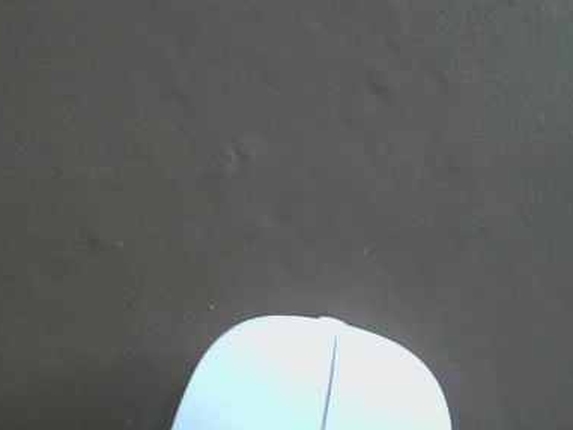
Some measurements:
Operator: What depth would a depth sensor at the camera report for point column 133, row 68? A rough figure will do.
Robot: 14 centimeters
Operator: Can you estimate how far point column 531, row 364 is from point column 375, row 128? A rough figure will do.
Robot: 6 centimeters
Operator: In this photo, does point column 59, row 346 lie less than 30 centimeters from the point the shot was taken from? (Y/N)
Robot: Y
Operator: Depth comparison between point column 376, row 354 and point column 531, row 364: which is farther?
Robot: Point column 531, row 364
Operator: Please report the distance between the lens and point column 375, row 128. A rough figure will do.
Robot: 15 centimeters
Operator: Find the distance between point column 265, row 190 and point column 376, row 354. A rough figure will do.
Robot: 4 centimeters
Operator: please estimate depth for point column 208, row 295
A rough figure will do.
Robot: 15 centimeters
